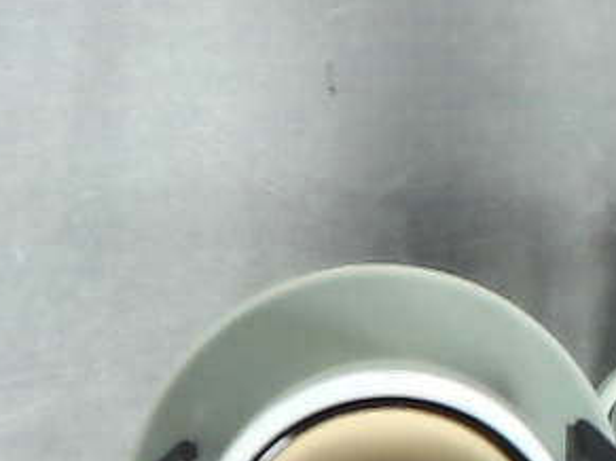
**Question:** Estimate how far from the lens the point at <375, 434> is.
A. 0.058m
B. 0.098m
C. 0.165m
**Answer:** B. 0.098m

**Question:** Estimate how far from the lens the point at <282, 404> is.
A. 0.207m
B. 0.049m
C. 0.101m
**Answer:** C. 0.101m

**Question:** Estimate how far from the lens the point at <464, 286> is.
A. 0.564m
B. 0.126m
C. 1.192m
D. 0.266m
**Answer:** B. 0.126m

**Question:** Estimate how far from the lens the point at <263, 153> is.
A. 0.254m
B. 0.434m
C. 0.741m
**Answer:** B. 0.434m

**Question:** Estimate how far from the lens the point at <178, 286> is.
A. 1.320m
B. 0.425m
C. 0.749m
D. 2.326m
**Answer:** B. 0.425m

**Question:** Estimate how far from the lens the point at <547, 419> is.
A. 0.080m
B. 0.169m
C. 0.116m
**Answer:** C. 0.116m

